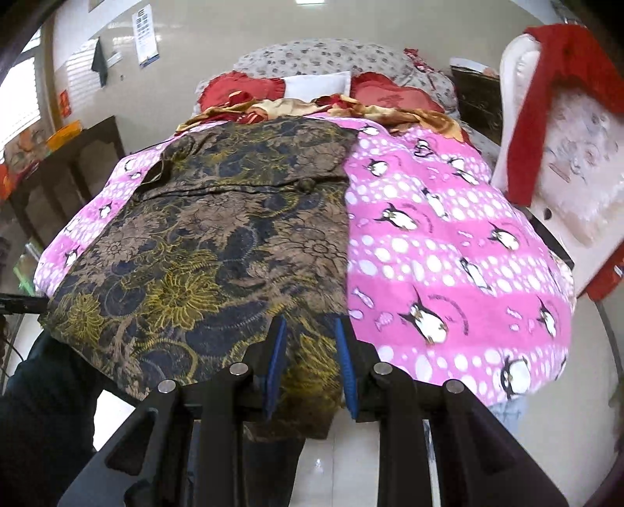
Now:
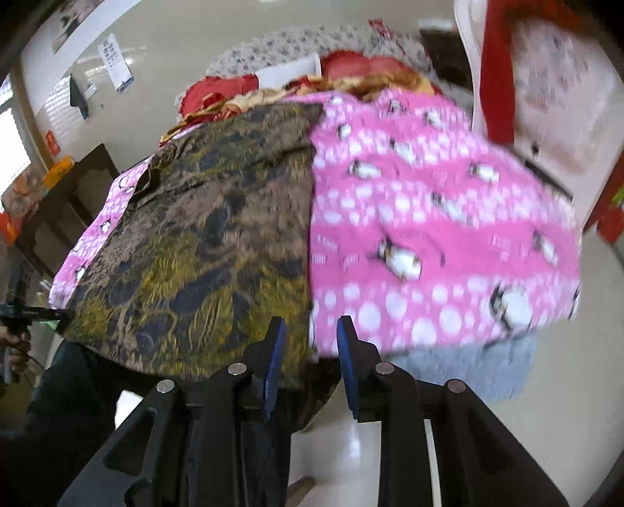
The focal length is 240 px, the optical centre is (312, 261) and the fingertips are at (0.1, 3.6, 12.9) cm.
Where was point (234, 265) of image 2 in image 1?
[267, 307]
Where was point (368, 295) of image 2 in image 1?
[400, 358]
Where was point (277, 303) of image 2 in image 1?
[318, 362]
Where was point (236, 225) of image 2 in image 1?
[265, 255]
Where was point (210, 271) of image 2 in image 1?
[235, 307]
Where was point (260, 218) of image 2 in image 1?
[293, 253]
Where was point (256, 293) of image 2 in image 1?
[296, 348]
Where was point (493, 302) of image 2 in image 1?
[503, 373]
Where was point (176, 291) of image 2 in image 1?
[193, 323]
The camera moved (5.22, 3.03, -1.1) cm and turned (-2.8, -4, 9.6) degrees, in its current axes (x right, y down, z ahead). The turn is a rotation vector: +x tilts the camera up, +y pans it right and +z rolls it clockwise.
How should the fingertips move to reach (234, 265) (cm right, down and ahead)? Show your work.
Same point in image 1: (267, 307)
Lens distortion: small
Corrected for the turn = (267, 307) rotated by (2.8, 4, -9.6) degrees = (292, 300)
Parallax in x = 292 - 234 = 58 px
Pixels from centre = 292 - 312 = -20 px
Depth = (focal length × move right - pixels from centre × move ahead) / parallax = (240 × 5.22 - (-20) × (-1.1)) / 58 = (1252.8 - 22) / 58 = 1230.8 / 58 = 21.2 cm
Right of the camera ≈ -7.1 cm
Down from the camera ≈ 0.3 cm
From the fingertips = (right, down, depth) - fingertips = (-7.1, 0.3, 21.2) - (0.1, 3.6, 12.9) = (-7.2, -3.3, 8.3) cm
If I closed now, would that point be between the fingertips? no
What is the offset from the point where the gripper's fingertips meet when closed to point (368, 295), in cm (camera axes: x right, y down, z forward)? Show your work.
Same point in image 1: (400, 358)
Lens distortion: too large to triangulate
Depth by eye ≈ 18.6 cm
Right of the camera = (x - centre x) × depth / focal length = (368 - 312) × 18.6 / 240 = 4.3 cm
Down from the camera = (y - centre y) × depth / focal length = (295 - 261) × 18.6 / 240 = 2.6 cm
From the fingertips = (right, down, depth) - fingertips = (4.3, 2.6, 18.6) - (0.1, 3.6, 12.9) = (4.2, -1.0, 5.7) cm
If I closed now, would that point be between the fingertips? no
